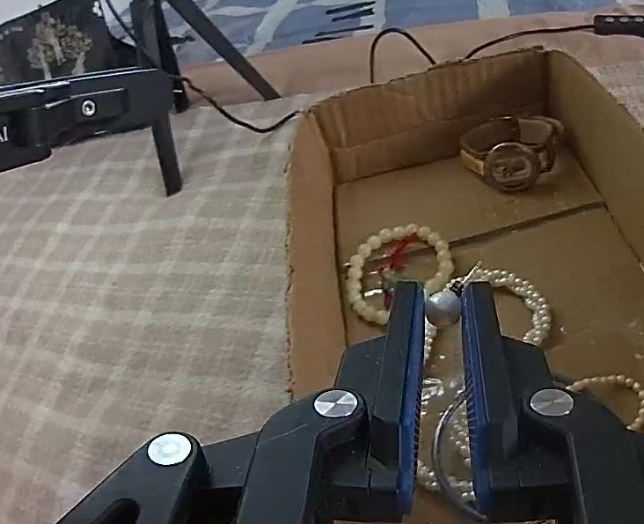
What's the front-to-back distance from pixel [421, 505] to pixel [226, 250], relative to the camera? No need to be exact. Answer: 15 centimetres
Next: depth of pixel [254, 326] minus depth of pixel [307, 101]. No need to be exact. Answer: -15 centimetres
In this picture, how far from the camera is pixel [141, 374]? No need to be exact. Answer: 30 centimetres
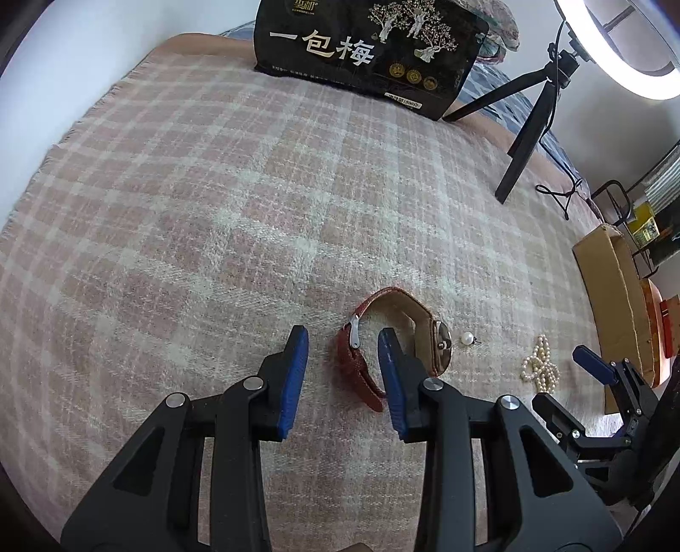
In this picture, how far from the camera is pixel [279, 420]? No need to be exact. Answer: 6 centimetres
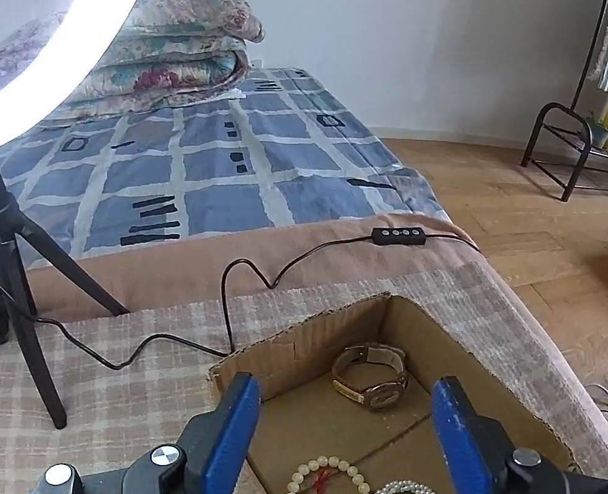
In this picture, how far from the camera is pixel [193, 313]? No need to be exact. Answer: 34 centimetres
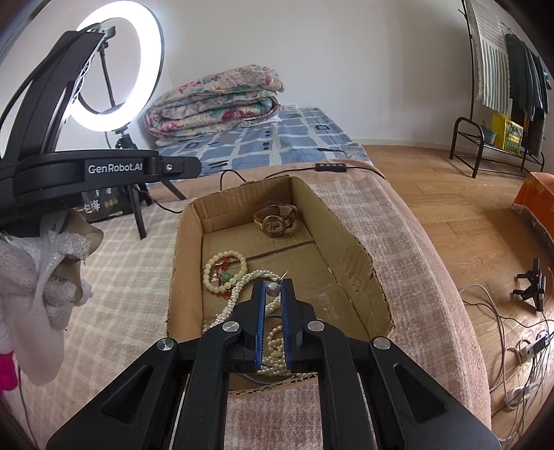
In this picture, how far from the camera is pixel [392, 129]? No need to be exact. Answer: 133 centimetres
